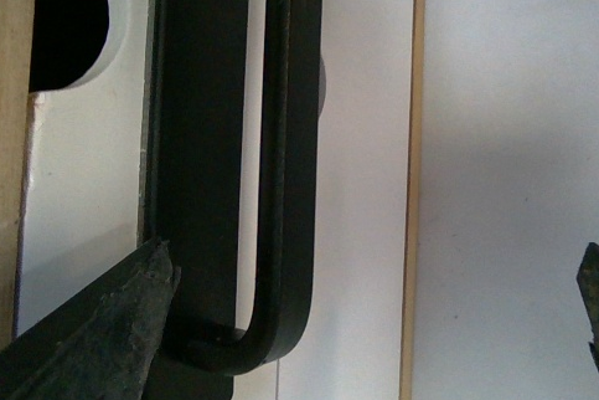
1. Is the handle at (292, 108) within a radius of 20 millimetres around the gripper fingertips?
No.
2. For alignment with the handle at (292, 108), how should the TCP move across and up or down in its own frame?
15 millimetres to the left, 29 millimetres up.
